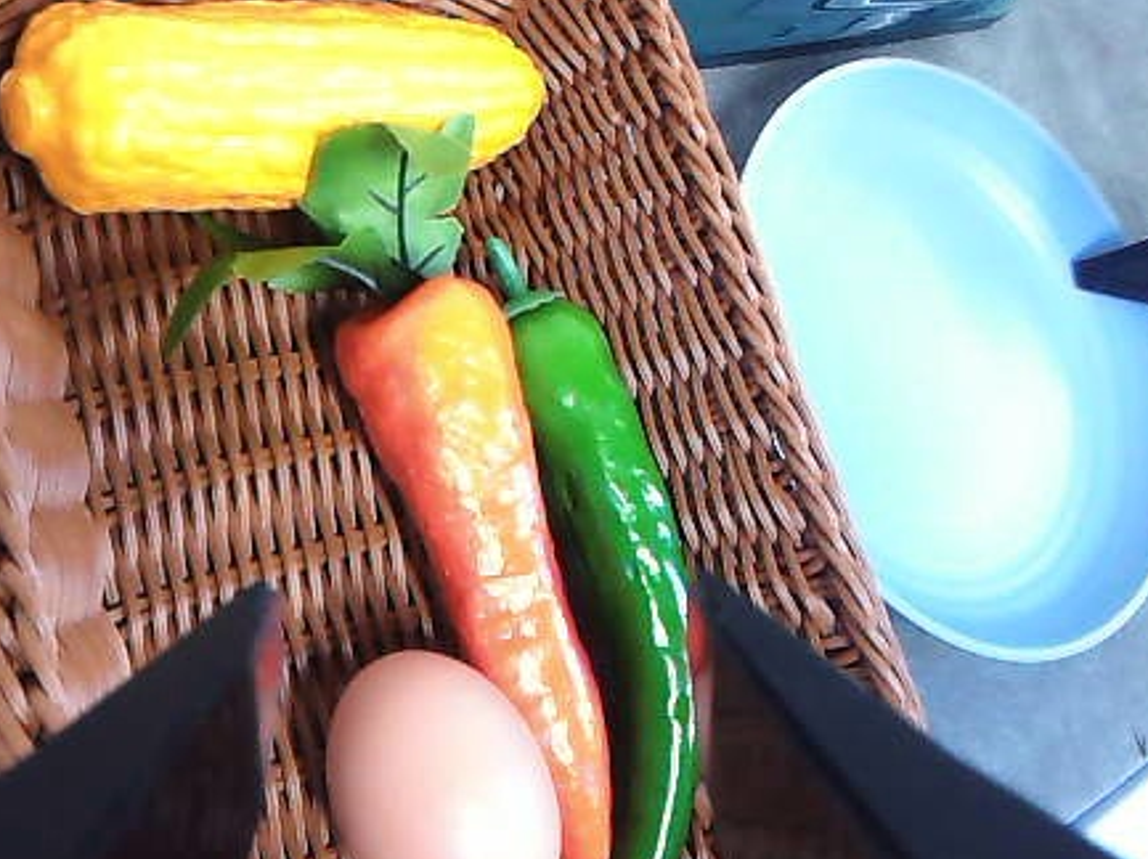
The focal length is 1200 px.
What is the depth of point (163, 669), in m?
0.10
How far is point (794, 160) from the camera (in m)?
0.41
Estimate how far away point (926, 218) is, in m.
0.45
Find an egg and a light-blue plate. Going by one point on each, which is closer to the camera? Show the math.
Egg: at (446, 812), depth ≈ 24.1 cm
Light-blue plate: at (992, 401), depth ≈ 43.5 cm
Depths: 24.1 < 43.5
Closer: egg
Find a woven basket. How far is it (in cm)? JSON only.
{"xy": [123, 486], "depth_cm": 26.5}
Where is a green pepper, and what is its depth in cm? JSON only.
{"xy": [605, 491], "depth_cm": 29.4}
